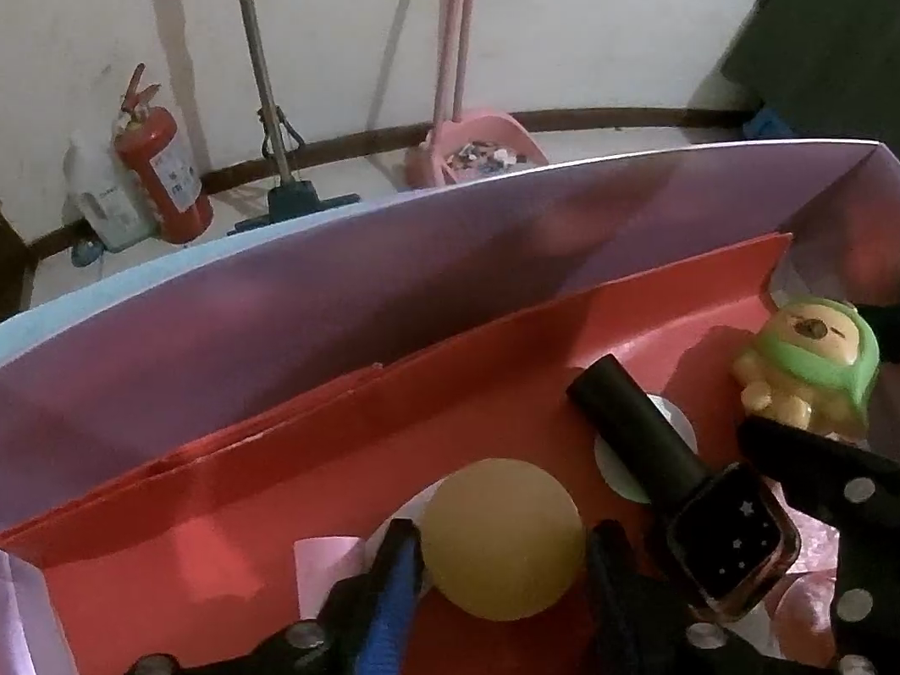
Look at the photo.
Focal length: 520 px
<question>Determine whether the round yellow disc is narrower than 0.09 meters. Format: JSON</question>
<answer>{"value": true}</answer>
